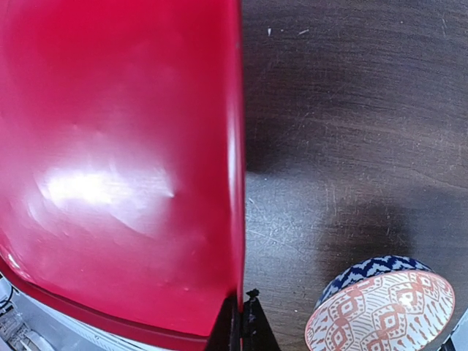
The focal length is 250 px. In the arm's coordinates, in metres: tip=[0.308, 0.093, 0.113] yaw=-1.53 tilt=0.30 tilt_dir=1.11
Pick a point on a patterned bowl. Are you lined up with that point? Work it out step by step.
Patterned bowl: pixel (397, 308)
Going straight down, the gripper lands at: (275, 209)
Offset right in the image ≈ 0.121 m
Offset up in the image ≈ -0.088 m
Image right, in the arm's axes = (cos(yaw), sin(yaw)) = (cos(-1.53), sin(-1.53)) = (0.041, -0.999)
Image up, in the arm's axes = (-sin(yaw), cos(yaw)) = (0.999, 0.041)
Move = offset right × image right + offset up × image up = 0.121 × (0.041, -0.999) + (-0.088) × (0.999, 0.041) = (-0.083, -0.124) m
New position = tip + move = (0.308, 0.093) + (-0.083, -0.124) = (0.225, -0.031) m
Length of the move = √((-0.083)² + (-0.124)²) = 0.149 m
Lined up (within 0.02 m)? 0.149 ≥ 0.02, so no
